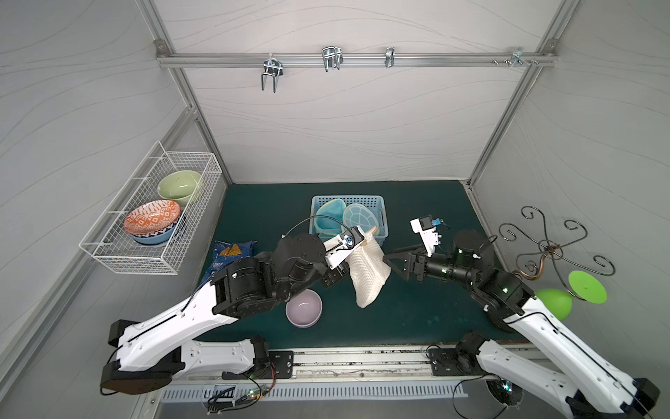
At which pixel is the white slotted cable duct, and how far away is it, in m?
(358, 391), 0.714 m
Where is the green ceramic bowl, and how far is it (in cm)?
(180, 186), 75.2 cm
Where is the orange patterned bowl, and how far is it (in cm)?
(165, 212), 65.9 cm
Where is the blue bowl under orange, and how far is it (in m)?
(164, 235), 0.586 m
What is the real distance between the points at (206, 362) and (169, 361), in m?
0.08
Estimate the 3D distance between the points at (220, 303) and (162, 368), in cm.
20.1
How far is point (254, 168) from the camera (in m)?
1.20
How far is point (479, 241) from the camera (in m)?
0.50
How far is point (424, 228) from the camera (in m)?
0.59
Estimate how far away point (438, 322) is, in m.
0.83
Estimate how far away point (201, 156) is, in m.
0.78
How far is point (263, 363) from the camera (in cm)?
66.7
